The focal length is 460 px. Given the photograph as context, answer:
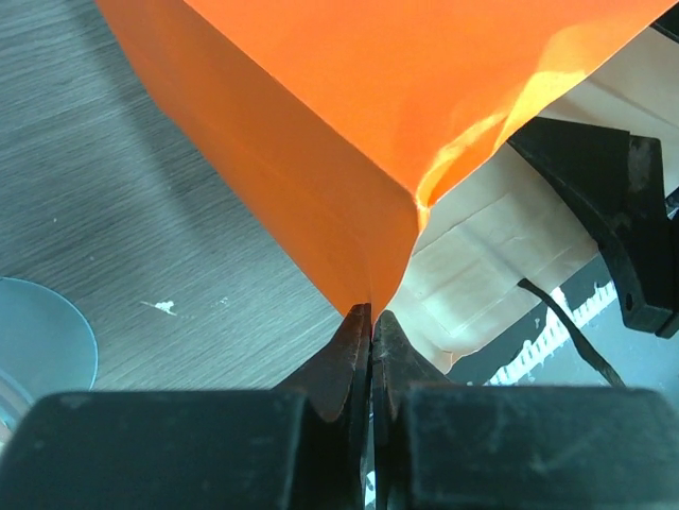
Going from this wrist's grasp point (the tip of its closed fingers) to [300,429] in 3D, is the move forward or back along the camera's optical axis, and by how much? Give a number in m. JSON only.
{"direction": "back", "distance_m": 0.113}

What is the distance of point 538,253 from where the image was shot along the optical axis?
0.209 metres

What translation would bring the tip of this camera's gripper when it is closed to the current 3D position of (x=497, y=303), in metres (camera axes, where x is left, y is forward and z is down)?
(-0.062, 0.056, 0.003)

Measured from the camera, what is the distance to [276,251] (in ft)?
1.126

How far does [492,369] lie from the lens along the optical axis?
1.393 feet

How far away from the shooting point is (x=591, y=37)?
4.04 inches

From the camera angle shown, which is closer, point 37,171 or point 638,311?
point 638,311

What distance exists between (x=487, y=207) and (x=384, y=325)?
122 millimetres

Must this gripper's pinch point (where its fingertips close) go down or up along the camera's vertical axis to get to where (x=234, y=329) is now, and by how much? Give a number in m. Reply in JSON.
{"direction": "down", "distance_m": 0.035}

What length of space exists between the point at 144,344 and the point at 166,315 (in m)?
0.024

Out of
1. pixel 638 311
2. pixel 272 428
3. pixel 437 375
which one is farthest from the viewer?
pixel 638 311

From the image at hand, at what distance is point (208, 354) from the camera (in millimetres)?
333

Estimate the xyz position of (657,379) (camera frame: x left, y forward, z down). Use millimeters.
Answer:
(-385, 519, 151)

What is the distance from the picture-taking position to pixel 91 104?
11.56 inches

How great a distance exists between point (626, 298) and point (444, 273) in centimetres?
7.7

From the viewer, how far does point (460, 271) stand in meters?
0.211

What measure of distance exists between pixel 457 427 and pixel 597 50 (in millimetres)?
106

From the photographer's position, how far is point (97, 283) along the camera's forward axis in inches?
11.97

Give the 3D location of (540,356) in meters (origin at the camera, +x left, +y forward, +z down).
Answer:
(-0.203, 0.445, 0.102)

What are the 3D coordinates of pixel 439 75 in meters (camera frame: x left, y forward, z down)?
(-0.024, 0.106, -0.042)

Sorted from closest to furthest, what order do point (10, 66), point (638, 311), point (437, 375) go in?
point (437, 375) < point (638, 311) < point (10, 66)

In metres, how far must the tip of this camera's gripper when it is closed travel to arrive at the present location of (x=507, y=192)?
0.113

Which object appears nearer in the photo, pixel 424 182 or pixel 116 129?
pixel 424 182

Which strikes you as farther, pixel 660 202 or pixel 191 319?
pixel 191 319

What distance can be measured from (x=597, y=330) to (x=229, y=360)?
0.384 meters

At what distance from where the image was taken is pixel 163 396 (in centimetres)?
3.5

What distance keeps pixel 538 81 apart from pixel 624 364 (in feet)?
1.673
